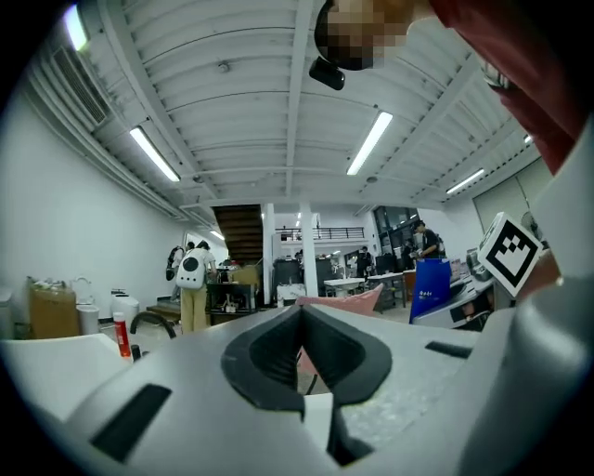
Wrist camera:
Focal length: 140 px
Question: hey which is further back, point (219, 140) or point (318, 165)
Answer: Point (318, 165) is deeper.

Question: i need the depth for point (329, 179)
(Unit: m) A rough figure will do.
Answer: That's 3.0 m.

Question: Find the depth of point (348, 109). (Unit: m) A rough figure will do.
Answer: Somewhere near 1.4 m.

